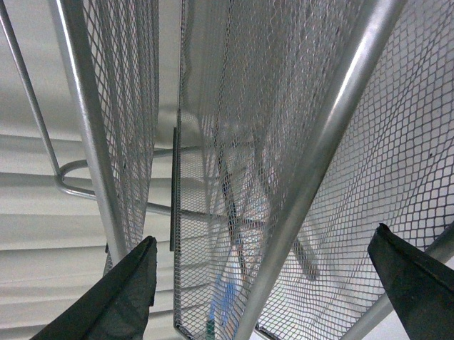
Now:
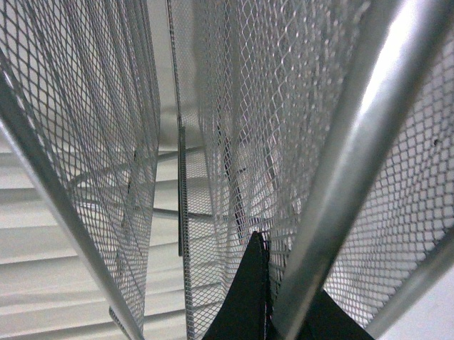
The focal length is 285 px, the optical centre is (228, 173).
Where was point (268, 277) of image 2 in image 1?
on the gripper
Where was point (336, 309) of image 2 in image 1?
on the gripper
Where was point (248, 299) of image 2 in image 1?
on the gripper
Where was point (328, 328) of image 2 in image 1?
on the gripper
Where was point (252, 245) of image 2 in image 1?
on the gripper
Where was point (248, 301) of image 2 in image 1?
on the gripper
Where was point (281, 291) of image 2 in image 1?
on the gripper
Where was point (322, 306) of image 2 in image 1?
on the gripper
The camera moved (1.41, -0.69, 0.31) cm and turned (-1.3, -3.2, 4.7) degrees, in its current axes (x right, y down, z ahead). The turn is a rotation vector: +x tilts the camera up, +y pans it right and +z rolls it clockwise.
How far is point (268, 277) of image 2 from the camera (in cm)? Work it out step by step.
In image 1: it moves with the camera, so can't triangulate
Estimated depth: about 8.1 cm
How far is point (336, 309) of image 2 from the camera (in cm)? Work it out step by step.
In image 1: it moves with the camera, so can't triangulate
Estimated depth: about 6.3 cm
